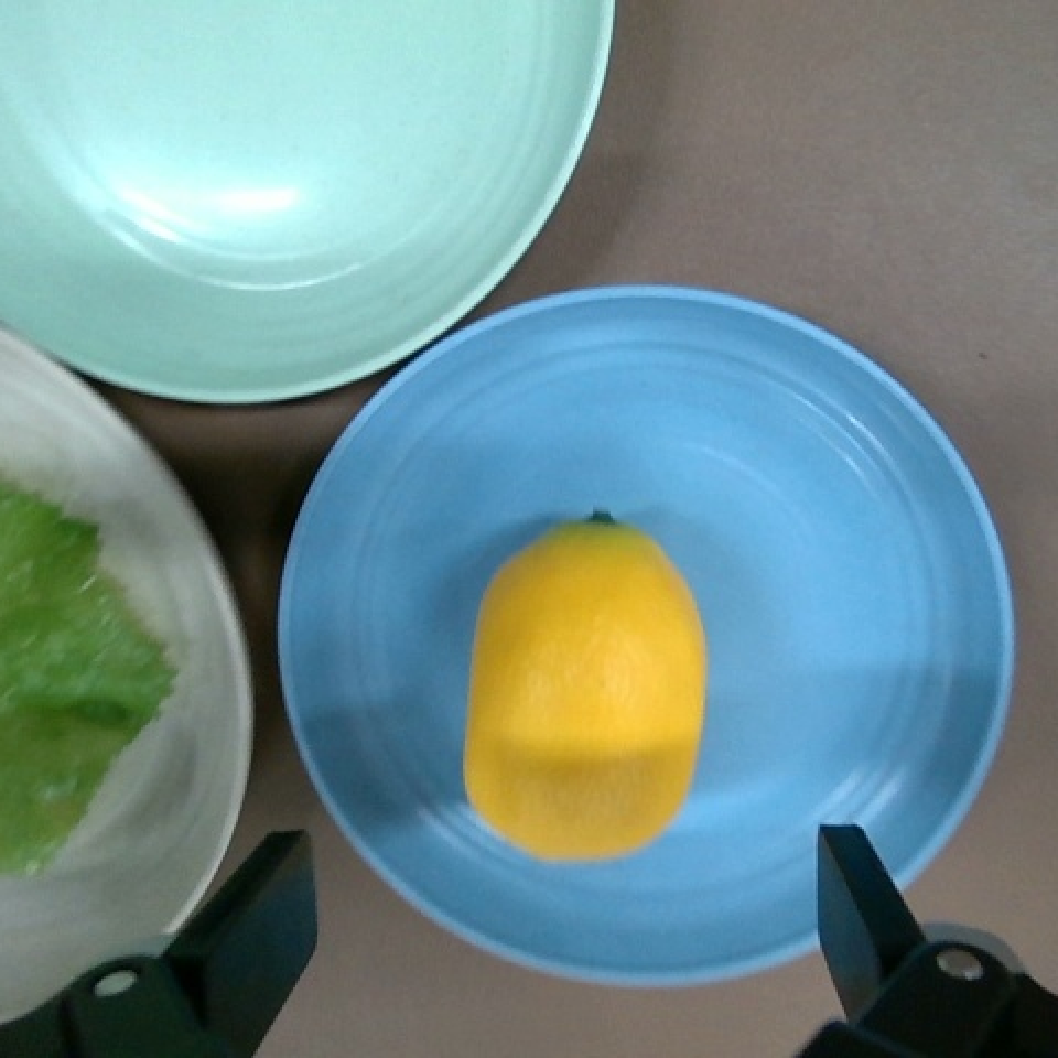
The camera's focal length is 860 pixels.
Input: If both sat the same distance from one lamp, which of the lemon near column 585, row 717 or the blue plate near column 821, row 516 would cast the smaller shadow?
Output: The lemon.
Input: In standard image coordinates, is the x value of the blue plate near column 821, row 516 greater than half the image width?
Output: Yes.
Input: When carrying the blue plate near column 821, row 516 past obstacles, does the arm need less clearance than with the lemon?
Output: No.
